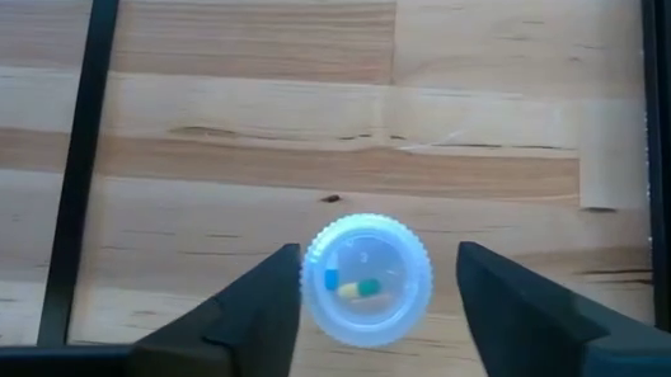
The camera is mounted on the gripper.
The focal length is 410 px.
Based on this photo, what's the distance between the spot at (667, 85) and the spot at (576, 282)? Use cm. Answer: About 8.2 cm
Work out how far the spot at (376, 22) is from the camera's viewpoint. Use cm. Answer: About 17.1 cm
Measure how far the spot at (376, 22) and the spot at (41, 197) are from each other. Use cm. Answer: About 15.4 cm
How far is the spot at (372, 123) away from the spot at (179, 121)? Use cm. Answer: About 7.8 cm
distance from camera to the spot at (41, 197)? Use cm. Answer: About 16.7 cm
